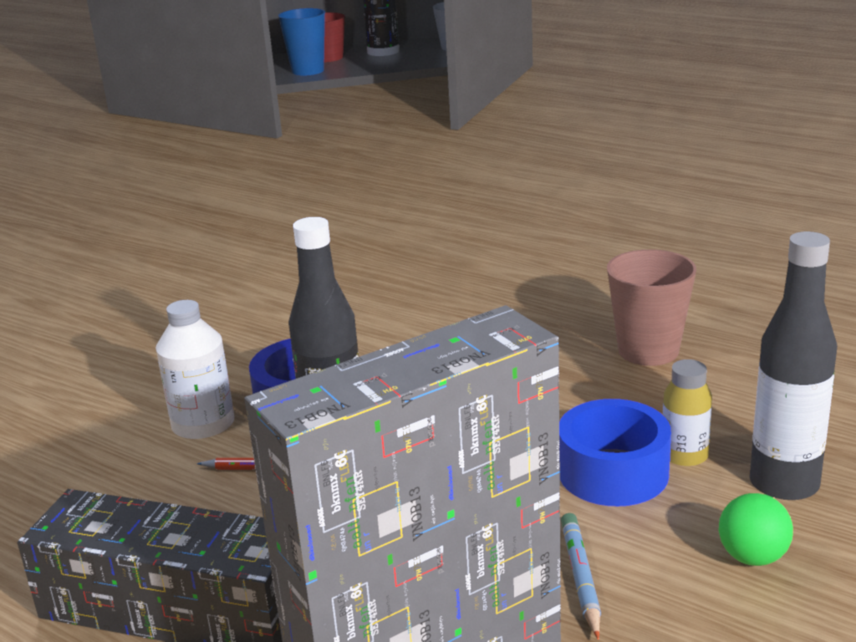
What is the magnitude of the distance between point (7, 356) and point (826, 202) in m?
1.063

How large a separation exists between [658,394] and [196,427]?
0.458 meters

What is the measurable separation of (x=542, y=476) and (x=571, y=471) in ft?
0.771

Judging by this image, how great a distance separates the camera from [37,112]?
7.053 ft

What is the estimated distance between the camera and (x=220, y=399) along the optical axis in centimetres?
112.1

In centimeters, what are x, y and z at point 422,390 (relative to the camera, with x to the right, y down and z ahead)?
(-0.3, 4.2, 68.6)

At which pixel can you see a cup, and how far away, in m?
(650, 308), 1.156 m

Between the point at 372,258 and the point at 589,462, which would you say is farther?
the point at 372,258

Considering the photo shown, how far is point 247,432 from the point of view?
1131 millimetres

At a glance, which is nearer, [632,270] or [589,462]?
[589,462]

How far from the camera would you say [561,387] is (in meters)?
1.171

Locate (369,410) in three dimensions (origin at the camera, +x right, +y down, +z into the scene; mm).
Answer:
(-34, 52, 670)

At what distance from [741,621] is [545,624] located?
5.99 inches

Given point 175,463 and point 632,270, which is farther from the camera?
point 632,270

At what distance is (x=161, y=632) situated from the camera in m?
0.873

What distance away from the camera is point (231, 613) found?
2.756 ft

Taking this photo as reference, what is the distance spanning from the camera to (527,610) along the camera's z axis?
0.817 metres

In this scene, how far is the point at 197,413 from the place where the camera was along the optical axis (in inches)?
43.82
